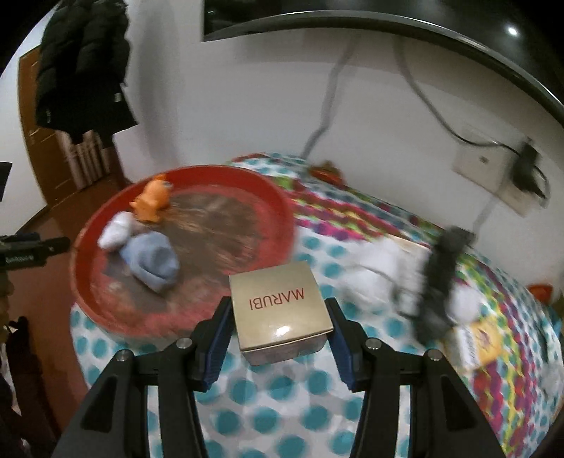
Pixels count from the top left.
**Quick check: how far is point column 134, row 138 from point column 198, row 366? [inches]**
56.7 inches

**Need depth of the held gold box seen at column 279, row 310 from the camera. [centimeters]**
9.8 centimeters

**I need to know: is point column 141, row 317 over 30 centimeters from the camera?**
no

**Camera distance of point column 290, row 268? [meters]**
0.114 meters

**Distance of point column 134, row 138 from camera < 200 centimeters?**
yes

